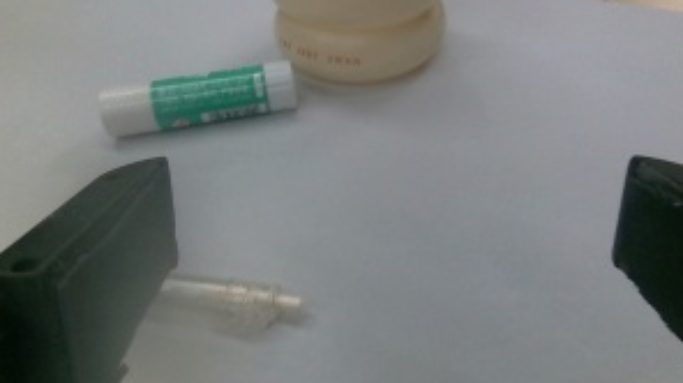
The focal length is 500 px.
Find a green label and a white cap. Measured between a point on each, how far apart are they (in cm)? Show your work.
Green label: pixel (220, 95), depth: about 24.9 cm
White cap: pixel (278, 70), depth: about 25.4 cm
Offset in the image plane: about 3.1 cm
Depth offset = 25.4 - 24.9 = 0.5 cm
Total distance = sqrt(offset in the image plane^2 + depth offset^2) = sqrt(3.1^2 + 0.5^2) = 3.1 cm
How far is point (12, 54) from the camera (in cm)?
33.6
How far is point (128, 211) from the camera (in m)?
0.077
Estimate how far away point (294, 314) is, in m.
0.173
